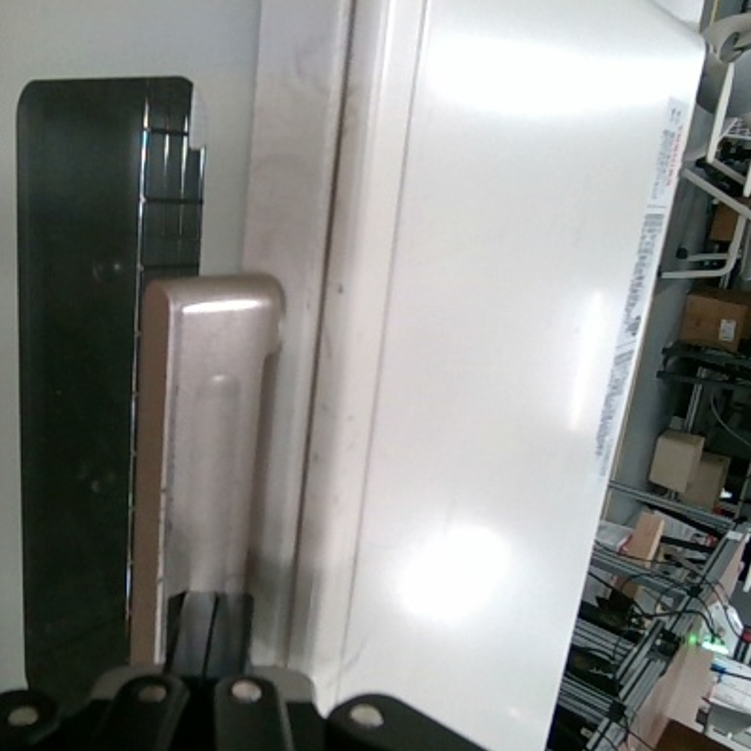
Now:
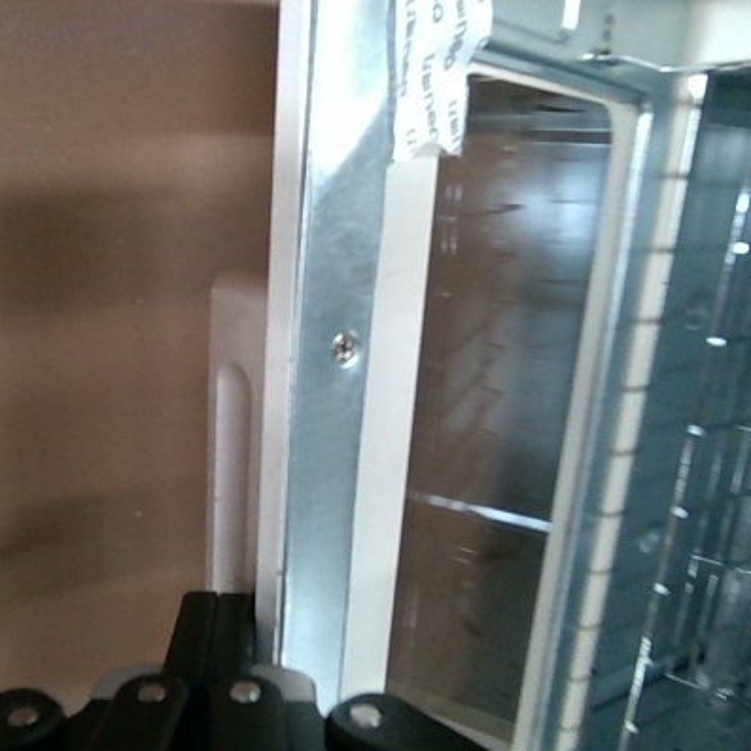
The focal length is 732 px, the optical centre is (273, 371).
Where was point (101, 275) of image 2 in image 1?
out of view
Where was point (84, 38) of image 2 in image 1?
out of view
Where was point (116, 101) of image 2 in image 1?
out of view
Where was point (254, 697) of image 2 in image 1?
on the gripper
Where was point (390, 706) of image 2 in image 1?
on the gripper
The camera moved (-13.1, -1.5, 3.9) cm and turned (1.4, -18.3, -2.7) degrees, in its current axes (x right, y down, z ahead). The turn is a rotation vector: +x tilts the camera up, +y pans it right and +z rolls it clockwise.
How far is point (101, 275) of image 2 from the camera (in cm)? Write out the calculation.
Same point in image 1: out of view, so can't triangulate
Depth by eye: about 19.5 cm
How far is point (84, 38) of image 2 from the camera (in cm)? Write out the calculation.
Same point in image 1: out of view, so can't triangulate
Depth by eye: about 17.9 cm
